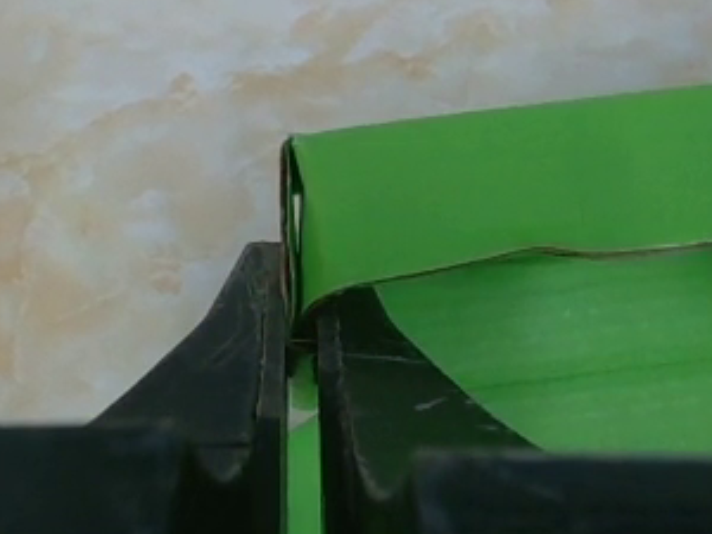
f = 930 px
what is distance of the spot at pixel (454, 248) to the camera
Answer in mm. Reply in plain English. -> 109 millimetres.
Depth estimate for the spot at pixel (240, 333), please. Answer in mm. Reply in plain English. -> Roughly 105 millimetres.
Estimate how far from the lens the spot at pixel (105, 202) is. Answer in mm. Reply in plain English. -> Close to 234 millimetres.
